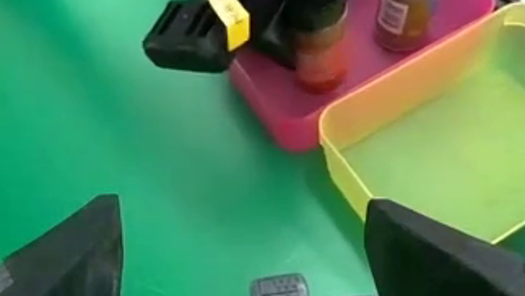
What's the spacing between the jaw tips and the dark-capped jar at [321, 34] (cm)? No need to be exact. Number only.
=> 27
